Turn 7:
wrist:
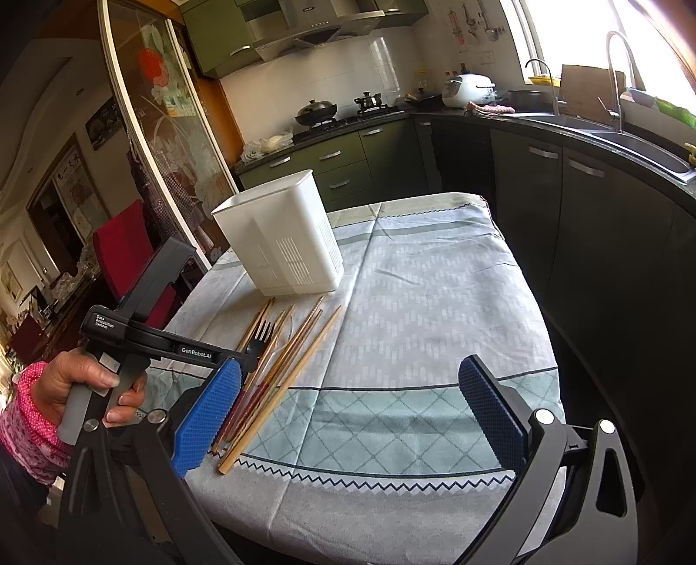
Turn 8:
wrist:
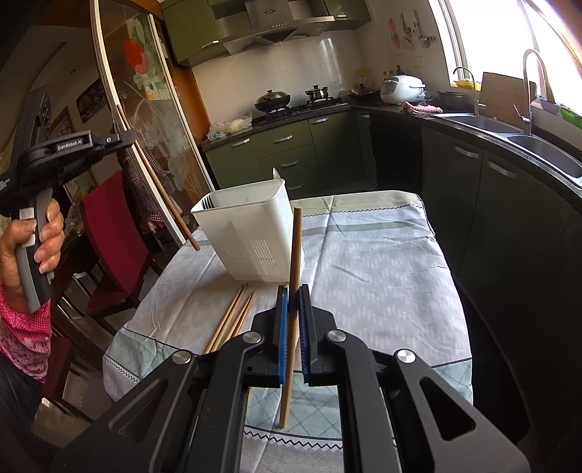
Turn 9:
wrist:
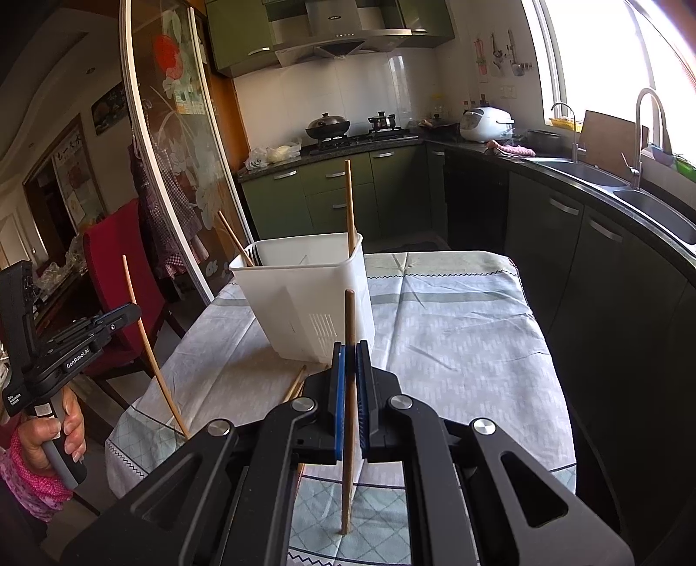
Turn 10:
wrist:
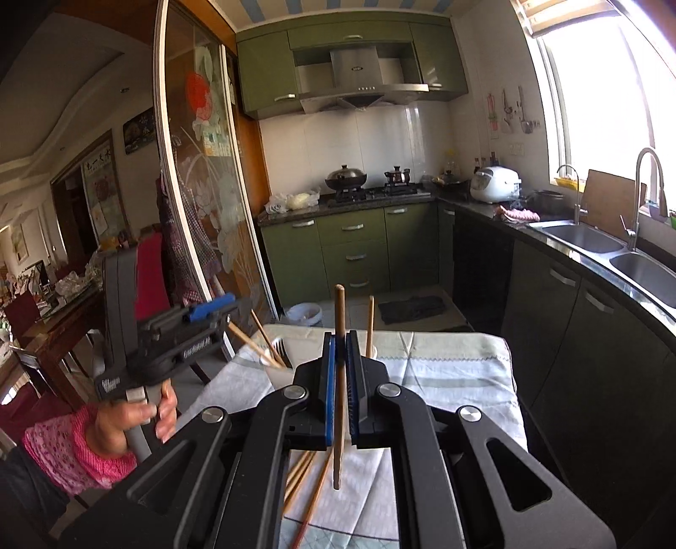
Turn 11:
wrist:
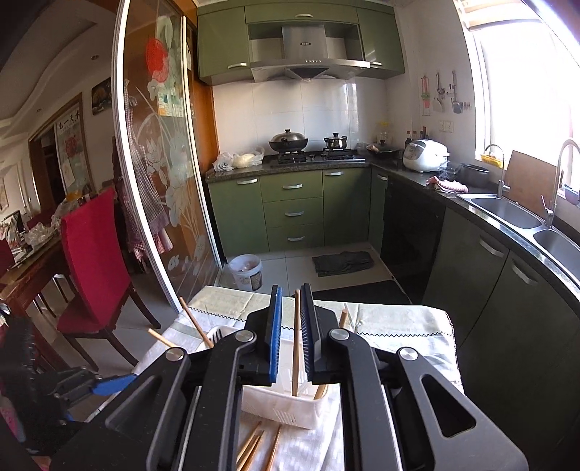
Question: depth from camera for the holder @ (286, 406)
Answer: approx. 7.0 inches

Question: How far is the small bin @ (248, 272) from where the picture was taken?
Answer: approx. 59.4 inches

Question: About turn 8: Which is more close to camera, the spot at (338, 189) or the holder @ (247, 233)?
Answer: the holder @ (247, 233)

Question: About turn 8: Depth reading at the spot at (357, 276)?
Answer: approx. 13.3 inches

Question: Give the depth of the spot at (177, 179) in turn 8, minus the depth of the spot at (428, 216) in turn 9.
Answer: -27.6 inches

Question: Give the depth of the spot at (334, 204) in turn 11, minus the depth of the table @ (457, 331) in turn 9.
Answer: 55.0 inches

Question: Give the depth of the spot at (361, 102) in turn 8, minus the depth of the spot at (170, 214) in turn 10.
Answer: 18.5 inches

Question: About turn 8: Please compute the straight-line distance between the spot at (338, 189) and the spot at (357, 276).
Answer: approx. 69.5 inches

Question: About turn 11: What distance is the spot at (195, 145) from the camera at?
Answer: approx. 54.7 inches

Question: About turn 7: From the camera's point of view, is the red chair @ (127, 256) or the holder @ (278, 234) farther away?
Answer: the red chair

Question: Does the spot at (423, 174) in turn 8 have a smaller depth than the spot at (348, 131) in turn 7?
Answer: yes

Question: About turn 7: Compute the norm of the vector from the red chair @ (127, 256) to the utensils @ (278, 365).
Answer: approx. 41.9 inches

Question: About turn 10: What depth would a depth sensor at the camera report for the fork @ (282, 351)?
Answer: approx. 14.1 inches

